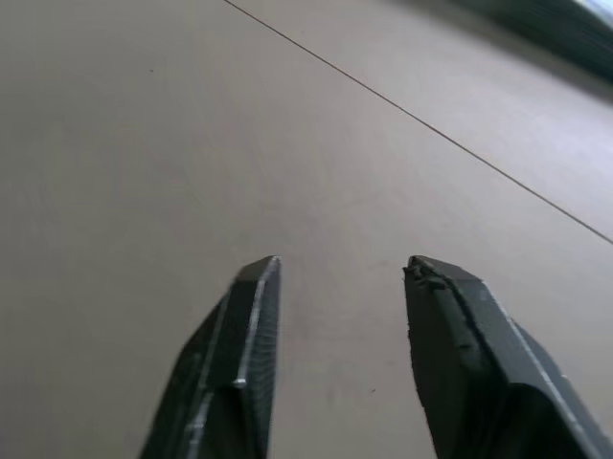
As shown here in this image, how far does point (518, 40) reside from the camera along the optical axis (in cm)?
33.7

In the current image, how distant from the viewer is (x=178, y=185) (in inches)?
6.38

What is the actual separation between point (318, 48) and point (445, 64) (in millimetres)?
105

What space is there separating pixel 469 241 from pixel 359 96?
0.358 ft

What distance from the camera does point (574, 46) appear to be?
326 millimetres

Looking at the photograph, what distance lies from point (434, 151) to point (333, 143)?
66mm

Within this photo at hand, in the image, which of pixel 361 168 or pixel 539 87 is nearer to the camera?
pixel 361 168

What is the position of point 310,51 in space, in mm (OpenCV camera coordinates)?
(6, -116, 242)

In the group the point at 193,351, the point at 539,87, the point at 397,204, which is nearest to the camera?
the point at 193,351

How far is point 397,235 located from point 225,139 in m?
0.096

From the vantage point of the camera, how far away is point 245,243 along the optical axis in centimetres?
15.6

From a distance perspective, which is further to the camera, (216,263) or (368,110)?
(368,110)

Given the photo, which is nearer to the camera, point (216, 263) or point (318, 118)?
point (216, 263)

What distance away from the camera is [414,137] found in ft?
0.746

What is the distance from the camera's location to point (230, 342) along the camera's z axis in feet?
0.213

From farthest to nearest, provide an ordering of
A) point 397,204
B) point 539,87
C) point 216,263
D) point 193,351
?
point 539,87 → point 397,204 → point 216,263 → point 193,351

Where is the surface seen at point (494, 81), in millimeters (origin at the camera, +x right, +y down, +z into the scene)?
(150, -117, 291)

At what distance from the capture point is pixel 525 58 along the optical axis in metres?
0.325

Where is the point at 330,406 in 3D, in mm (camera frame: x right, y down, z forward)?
(8, 48, 102)

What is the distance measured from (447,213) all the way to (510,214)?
0.044m

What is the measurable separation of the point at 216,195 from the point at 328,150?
0.067m

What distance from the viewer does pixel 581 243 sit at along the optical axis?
0.727 feet

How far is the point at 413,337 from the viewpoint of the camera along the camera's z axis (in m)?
0.086
